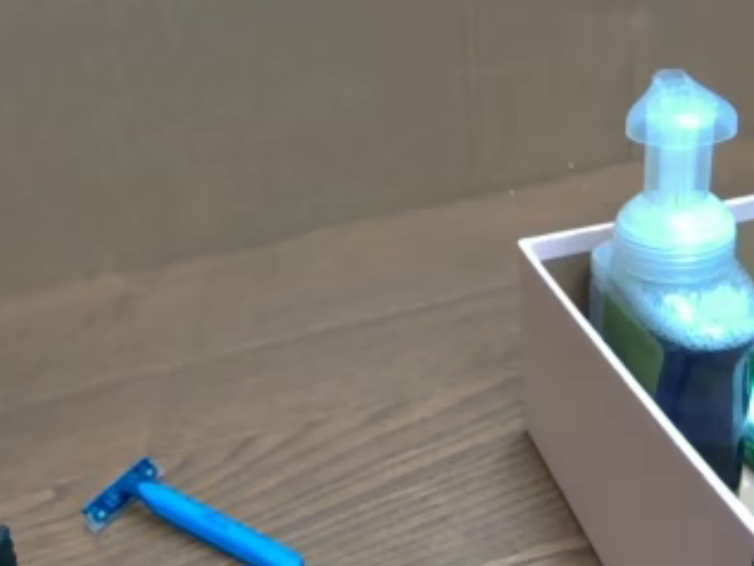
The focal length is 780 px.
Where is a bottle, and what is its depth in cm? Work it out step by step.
Pixel: (679, 319)
Edge pixels: (593, 279), (750, 279)
Size in pixels = 750 - 593 = 157 px
True size ≈ 5.6 cm
Depth = focal length × true size / size in pixels = 780 × 5.6 / 157 = 27.8 cm
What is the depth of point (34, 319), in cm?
55.2
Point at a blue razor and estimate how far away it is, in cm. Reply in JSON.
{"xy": [181, 510], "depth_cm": 33.9}
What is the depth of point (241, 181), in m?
0.596
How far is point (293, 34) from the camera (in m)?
0.555
